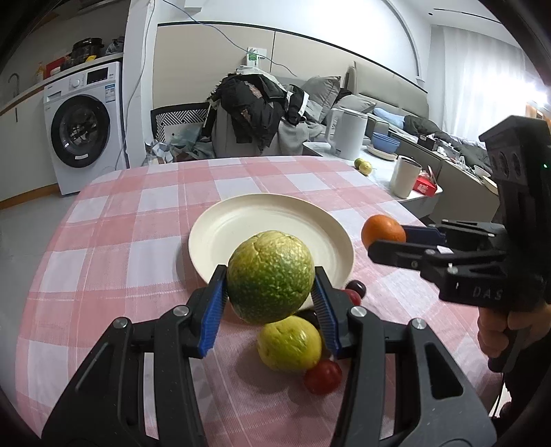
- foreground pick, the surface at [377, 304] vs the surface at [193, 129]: The surface at [377, 304]
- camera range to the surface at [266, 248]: 4.2 inches
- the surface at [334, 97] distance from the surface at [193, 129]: 52.3 inches
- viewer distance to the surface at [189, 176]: 18.3 inches
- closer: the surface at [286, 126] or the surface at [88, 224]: The surface at [88, 224]
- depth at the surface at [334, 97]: 62.9 inches
